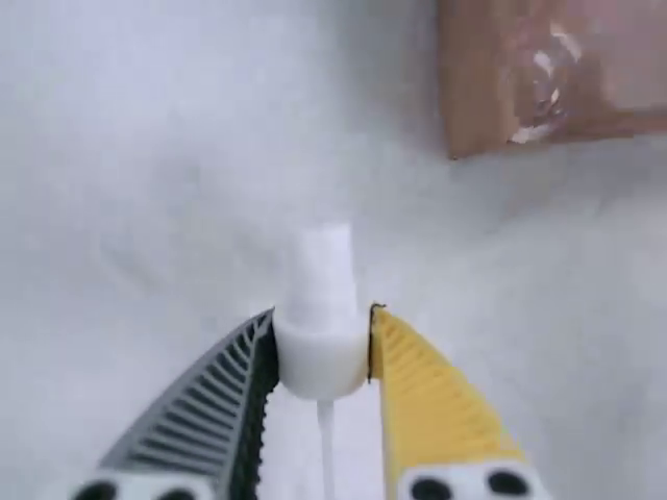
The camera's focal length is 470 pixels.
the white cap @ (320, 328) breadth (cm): 2.1
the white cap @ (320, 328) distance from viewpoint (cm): 11.2
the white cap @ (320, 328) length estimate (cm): 4.2
